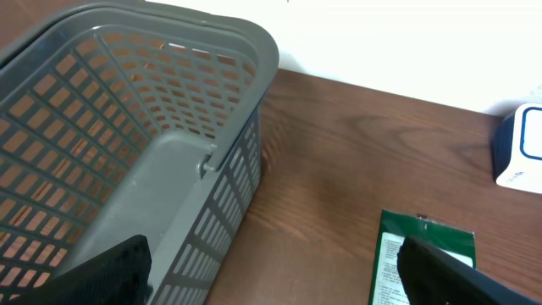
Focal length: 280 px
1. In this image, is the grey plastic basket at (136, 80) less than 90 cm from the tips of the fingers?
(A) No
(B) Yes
(B) Yes
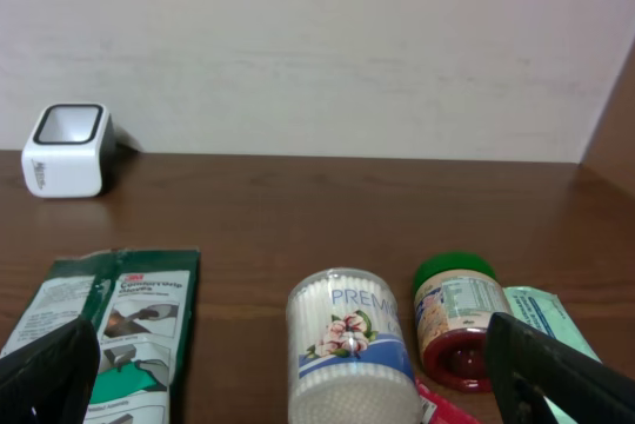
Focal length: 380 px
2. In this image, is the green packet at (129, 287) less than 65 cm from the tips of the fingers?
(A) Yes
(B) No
(A) Yes
